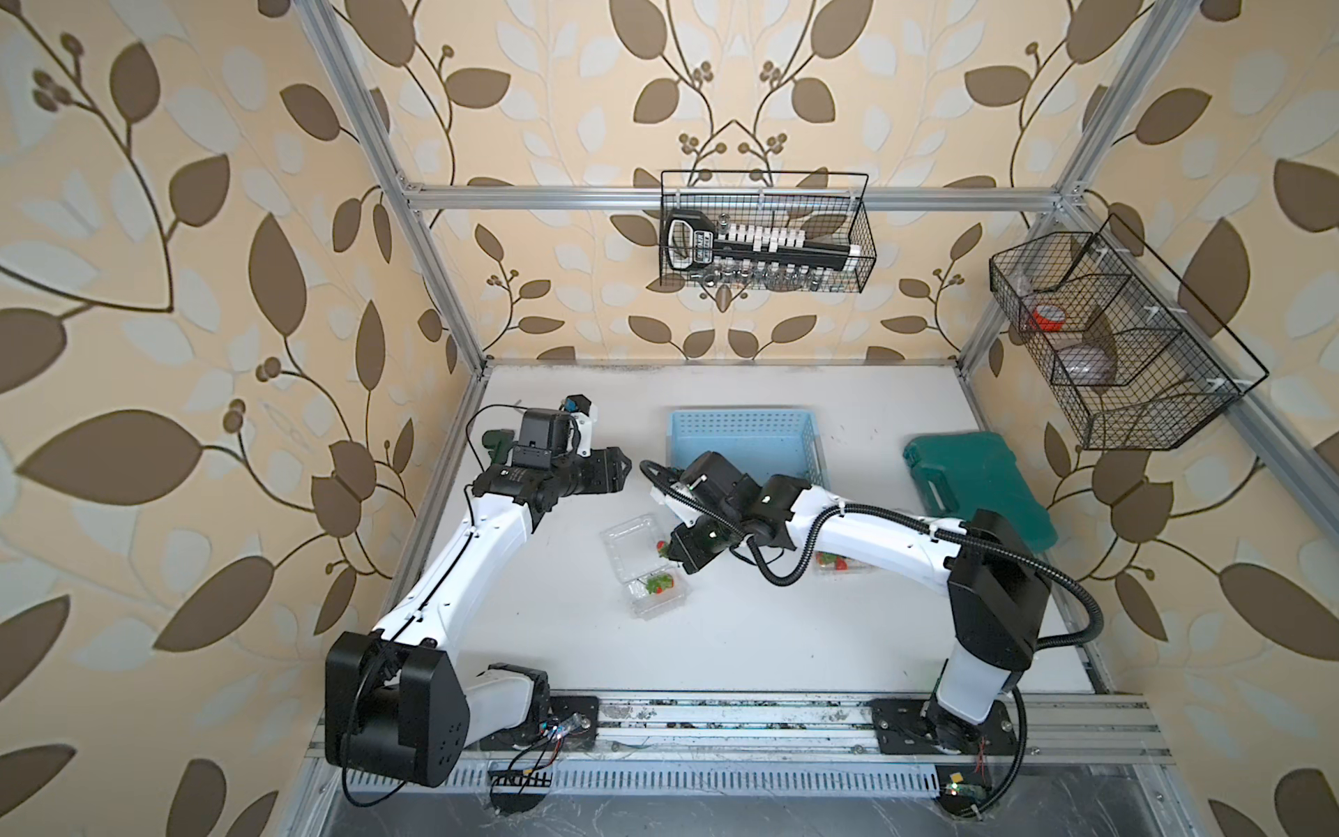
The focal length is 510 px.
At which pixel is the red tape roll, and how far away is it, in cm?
(1046, 318), 82.9 cm
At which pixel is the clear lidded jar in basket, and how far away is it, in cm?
(1071, 363), 73.5 cm
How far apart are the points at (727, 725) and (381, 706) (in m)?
0.51
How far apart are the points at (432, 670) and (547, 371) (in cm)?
90.0
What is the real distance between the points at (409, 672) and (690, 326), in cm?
92.2
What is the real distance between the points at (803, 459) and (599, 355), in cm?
55.3
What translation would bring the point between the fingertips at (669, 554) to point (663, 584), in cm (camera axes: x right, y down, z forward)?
-1.2, 6.6, 5.5
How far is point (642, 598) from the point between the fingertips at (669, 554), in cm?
12.1
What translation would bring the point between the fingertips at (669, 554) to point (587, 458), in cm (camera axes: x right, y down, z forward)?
-11.7, -15.8, -6.6
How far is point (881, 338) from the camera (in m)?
1.22
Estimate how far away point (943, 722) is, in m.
0.66
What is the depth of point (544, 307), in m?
1.15
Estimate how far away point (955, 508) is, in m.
0.95
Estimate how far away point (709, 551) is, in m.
0.73
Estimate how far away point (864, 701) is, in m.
0.79
